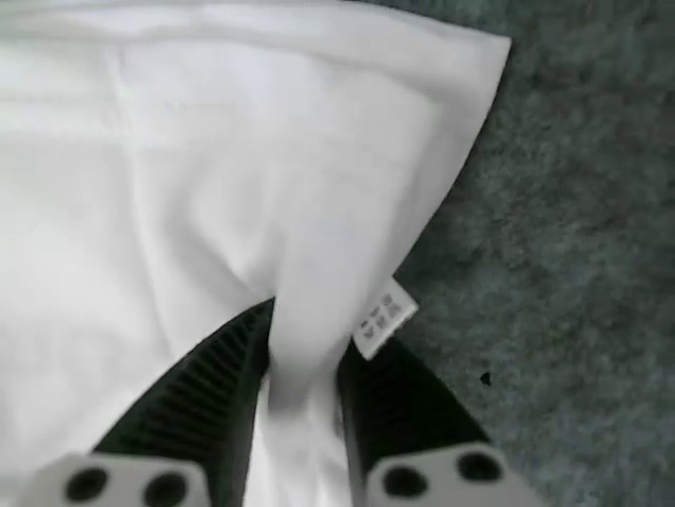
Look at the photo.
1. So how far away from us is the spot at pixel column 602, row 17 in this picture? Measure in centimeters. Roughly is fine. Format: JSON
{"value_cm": 8}
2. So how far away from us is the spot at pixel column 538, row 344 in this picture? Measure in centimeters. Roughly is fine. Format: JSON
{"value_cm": 12}
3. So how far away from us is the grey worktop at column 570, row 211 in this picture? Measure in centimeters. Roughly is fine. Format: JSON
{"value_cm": 10}
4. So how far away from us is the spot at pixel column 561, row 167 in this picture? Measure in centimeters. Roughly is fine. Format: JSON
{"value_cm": 10}
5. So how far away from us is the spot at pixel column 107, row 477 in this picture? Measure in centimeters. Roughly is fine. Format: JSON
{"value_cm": 7}
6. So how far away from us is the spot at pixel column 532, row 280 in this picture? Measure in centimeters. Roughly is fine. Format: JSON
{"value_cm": 11}
